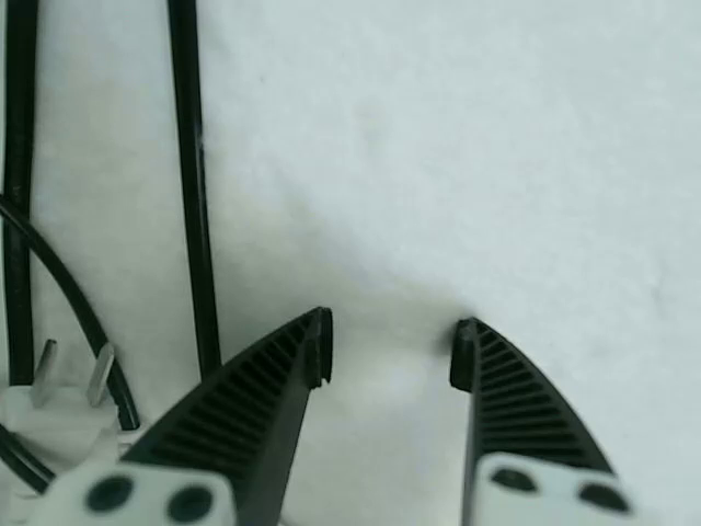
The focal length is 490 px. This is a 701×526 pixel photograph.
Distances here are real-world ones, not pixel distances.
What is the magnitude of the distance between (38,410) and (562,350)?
0.148 metres

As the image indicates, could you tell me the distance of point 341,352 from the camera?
146 mm

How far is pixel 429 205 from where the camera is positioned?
0.131m

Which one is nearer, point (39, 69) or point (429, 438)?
point (39, 69)

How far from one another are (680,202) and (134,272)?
0.147 m

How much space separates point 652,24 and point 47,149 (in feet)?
0.494

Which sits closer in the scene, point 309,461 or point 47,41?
point 47,41

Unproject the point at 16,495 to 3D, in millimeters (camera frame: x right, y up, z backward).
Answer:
(-96, -65, -136)

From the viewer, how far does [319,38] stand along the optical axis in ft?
0.388

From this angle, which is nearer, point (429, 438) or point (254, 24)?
point (254, 24)

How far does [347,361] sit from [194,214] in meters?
0.060

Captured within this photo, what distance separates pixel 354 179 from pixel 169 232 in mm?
51

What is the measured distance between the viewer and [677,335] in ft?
0.467

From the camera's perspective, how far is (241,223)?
13.3 cm

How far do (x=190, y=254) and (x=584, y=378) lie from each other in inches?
4.68

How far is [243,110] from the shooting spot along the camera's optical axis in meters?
0.124

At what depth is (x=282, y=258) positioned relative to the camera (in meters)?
0.137

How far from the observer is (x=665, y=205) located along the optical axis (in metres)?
0.130

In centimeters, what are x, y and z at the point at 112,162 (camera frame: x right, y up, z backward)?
(-6.3, 2.5, -12.6)

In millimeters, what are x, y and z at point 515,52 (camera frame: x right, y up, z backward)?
(37, 51, -119)

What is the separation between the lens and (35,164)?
4.94 inches
